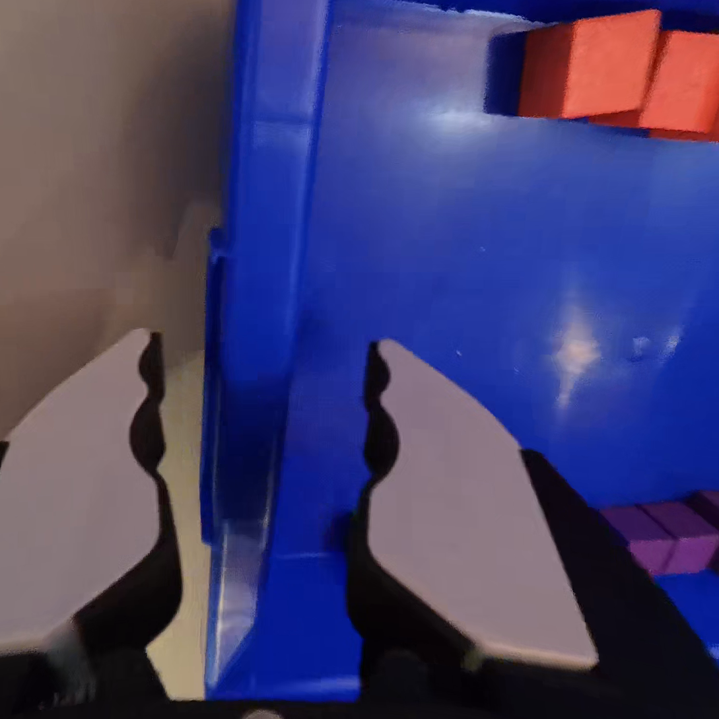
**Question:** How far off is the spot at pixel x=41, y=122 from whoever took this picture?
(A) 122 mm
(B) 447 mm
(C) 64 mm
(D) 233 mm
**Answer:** A

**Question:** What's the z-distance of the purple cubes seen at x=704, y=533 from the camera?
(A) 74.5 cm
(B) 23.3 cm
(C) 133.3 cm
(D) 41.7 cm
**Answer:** B

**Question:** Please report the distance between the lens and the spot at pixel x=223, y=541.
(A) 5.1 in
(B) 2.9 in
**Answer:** A

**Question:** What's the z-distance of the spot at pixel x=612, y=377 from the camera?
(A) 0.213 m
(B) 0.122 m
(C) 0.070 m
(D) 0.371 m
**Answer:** A

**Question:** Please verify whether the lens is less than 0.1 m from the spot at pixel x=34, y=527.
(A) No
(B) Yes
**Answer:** B

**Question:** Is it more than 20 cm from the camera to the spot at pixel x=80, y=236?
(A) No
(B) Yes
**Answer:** A

